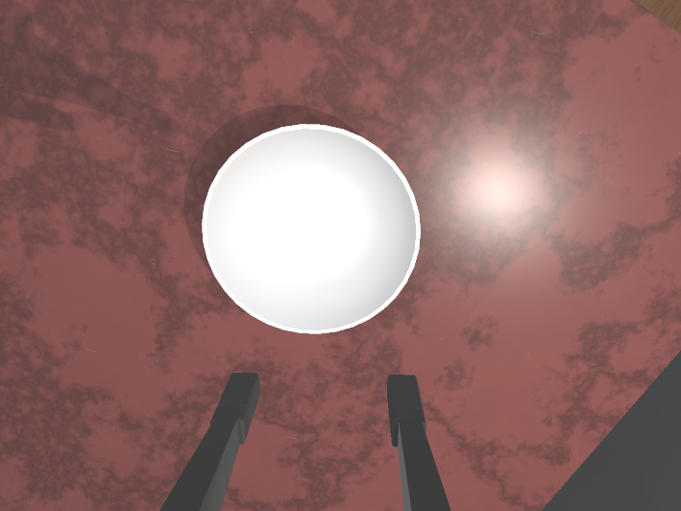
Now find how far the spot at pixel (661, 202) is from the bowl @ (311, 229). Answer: around 10.6 inches
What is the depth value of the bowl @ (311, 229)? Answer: around 14.7 inches
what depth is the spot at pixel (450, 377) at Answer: around 16.6 inches
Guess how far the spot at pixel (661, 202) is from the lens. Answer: around 14.5 inches
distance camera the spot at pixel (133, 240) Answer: around 15.1 inches
